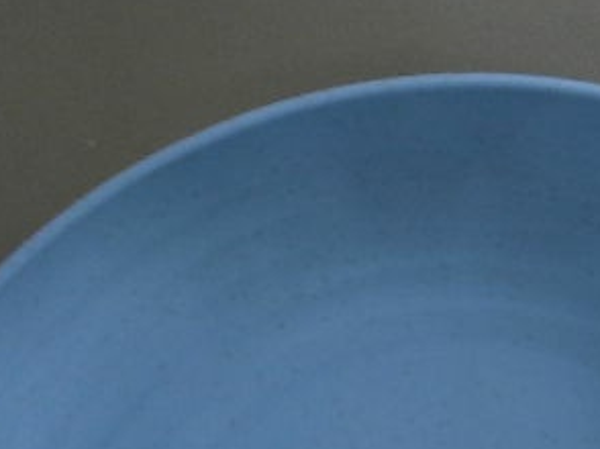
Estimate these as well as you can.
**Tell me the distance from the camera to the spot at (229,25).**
approximately 0.198 m

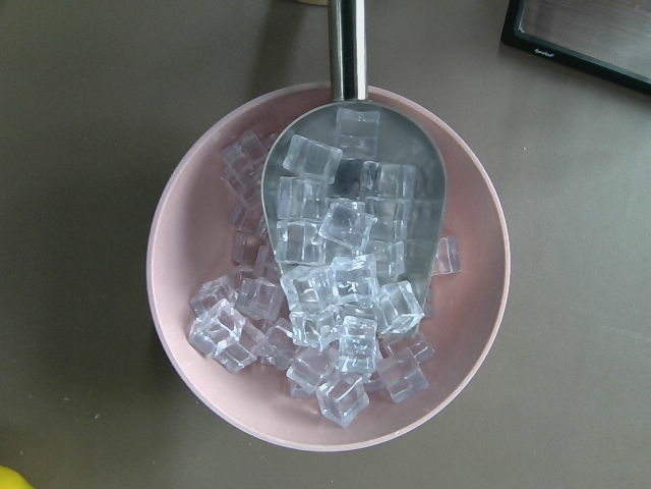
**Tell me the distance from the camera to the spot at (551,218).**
approximately 0.383 m

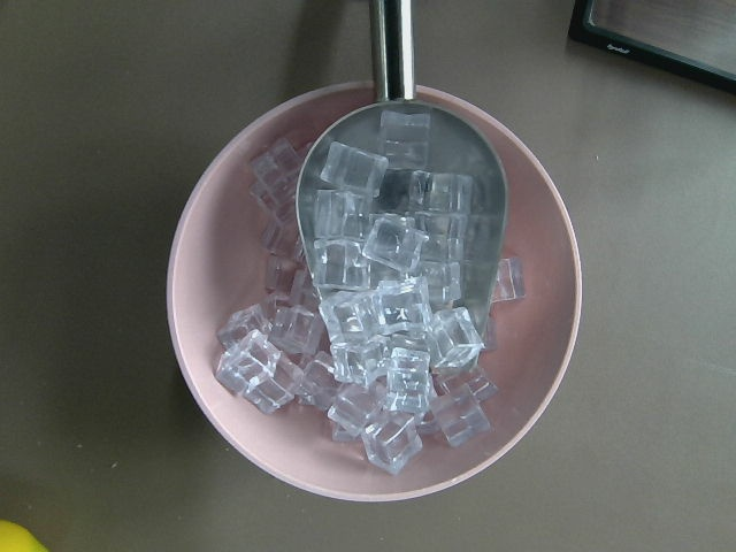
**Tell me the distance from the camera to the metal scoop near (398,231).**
approximately 0.259 m

